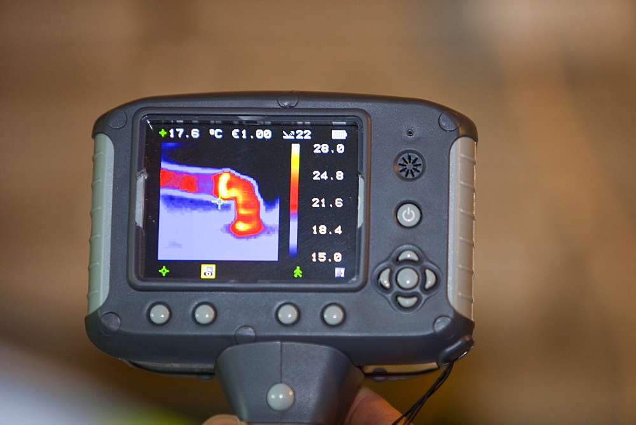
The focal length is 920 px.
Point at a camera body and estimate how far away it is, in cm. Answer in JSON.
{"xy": [282, 228], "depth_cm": 30.4}
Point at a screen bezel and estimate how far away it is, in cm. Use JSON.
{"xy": [246, 115], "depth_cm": 30.9}
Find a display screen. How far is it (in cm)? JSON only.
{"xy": [250, 200], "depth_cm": 30.3}
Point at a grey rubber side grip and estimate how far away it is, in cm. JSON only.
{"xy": [462, 226], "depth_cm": 30.3}
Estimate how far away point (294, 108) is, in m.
0.308
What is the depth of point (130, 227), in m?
0.304
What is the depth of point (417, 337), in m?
0.299
